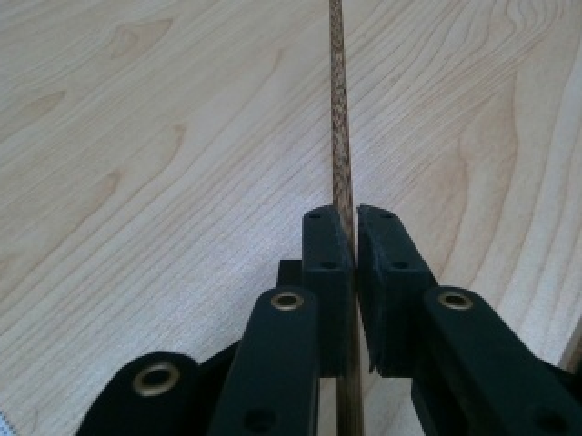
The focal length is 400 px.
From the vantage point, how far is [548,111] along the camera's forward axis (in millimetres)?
168

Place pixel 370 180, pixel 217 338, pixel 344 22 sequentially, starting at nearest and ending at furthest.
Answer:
pixel 217 338 → pixel 370 180 → pixel 344 22

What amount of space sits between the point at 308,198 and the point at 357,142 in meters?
0.034

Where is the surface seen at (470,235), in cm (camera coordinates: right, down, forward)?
(6.5, 0.6, 14.0)

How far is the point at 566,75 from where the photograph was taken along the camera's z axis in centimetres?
17.9

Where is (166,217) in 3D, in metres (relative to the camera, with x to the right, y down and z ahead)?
(-0.046, 0.000, 0.149)

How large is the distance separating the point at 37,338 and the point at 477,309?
131 mm

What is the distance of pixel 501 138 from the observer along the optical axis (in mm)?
162

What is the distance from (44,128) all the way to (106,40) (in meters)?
0.059

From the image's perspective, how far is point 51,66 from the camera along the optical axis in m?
0.192

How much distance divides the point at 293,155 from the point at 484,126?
8.3 cm

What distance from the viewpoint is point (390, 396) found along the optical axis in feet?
0.377

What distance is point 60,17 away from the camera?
0.211m

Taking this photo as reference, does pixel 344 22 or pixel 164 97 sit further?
pixel 344 22

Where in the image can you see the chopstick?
[341,128]

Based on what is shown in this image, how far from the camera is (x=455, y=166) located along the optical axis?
15.5 centimetres

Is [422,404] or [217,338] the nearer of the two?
[422,404]

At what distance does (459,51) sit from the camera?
18.9 cm
